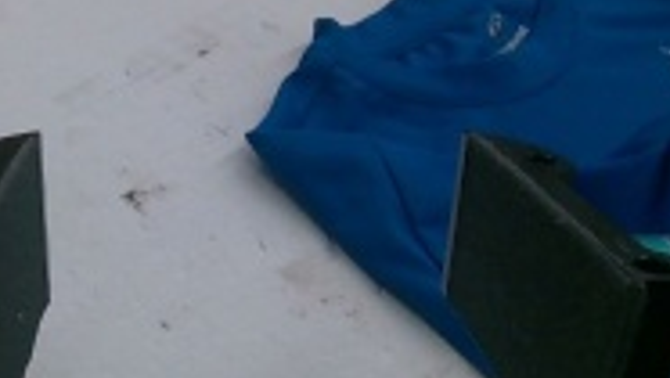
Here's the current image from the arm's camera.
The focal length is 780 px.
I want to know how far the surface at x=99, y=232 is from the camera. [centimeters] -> 20.6 cm
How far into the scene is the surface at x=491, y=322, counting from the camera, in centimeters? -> 10.5 cm
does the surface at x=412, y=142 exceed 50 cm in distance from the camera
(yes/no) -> no
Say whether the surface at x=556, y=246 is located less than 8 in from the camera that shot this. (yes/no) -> yes
